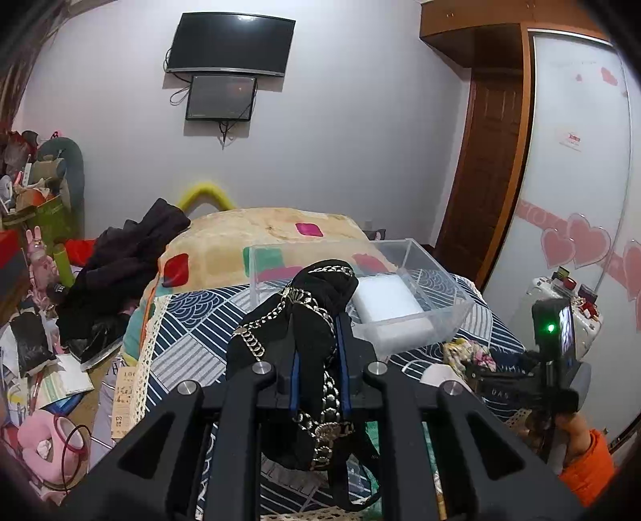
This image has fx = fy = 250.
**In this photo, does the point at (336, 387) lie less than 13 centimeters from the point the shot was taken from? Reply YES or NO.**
YES

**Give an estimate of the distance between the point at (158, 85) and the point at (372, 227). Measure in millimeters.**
1932 millimeters

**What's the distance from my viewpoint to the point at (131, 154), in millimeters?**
1071 millimeters

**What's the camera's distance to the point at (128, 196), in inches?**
46.4 inches

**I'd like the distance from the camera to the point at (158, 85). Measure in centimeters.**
94.3 centimeters

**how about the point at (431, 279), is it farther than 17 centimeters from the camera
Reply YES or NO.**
YES

